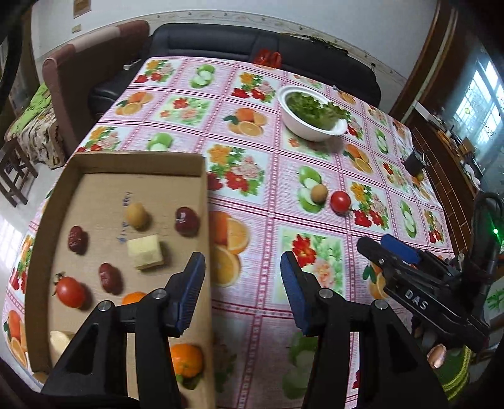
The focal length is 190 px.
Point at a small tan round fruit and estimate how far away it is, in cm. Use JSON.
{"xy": [319, 191], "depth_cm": 25.7}
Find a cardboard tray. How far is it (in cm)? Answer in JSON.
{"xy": [95, 186], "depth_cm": 21.1}
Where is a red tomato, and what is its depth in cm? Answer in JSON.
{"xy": [340, 199], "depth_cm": 24.9}
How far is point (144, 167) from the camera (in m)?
0.23
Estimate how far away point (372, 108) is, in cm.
44.1
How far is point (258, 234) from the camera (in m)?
0.23
